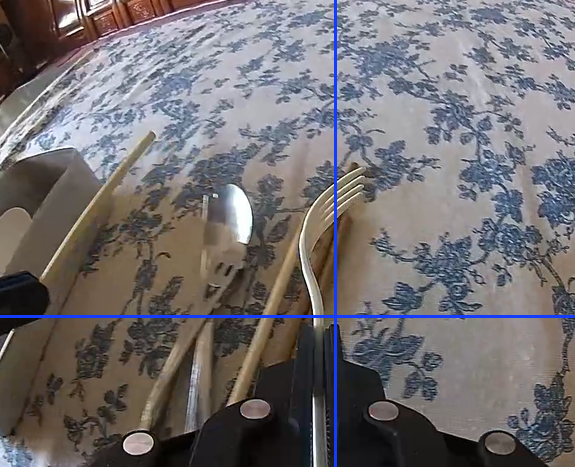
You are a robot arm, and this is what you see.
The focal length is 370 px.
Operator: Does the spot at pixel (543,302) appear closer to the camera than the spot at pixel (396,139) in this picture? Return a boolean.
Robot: true
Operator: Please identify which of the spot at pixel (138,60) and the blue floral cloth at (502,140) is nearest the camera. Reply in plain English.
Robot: Between the blue floral cloth at (502,140) and the spot at pixel (138,60), the nearer to the camera turns out to be the blue floral cloth at (502,140).
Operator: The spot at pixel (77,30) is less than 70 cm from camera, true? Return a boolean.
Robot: false
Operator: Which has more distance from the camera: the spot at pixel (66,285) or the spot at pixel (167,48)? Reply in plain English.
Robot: Looking at the spot at pixel (167,48) and the spot at pixel (66,285), the one further back is the spot at pixel (167,48).
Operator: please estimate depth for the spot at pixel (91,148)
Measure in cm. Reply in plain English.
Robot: Looking through the camera, the spot at pixel (91,148) is about 35.0 cm away.
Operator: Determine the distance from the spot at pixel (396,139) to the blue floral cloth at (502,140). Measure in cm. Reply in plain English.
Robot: The blue floral cloth at (502,140) lies at a distance from the spot at pixel (396,139) of about 7.3 cm.
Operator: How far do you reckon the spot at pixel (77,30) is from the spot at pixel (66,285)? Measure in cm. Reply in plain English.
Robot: The spot at pixel (77,30) and the spot at pixel (66,285) are 176.1 cm apart.
